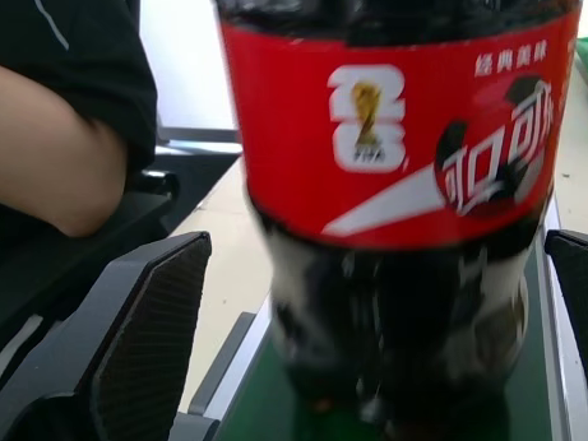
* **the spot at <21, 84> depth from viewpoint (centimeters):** 39.8
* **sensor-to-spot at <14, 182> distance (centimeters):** 42.3
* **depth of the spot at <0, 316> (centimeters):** 41.0
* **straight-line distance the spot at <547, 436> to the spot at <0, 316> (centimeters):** 41.1
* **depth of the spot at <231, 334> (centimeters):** 15.9
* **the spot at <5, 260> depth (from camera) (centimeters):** 46.9
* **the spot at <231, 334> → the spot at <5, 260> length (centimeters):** 38.9
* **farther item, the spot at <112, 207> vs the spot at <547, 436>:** spot at <112, 207>
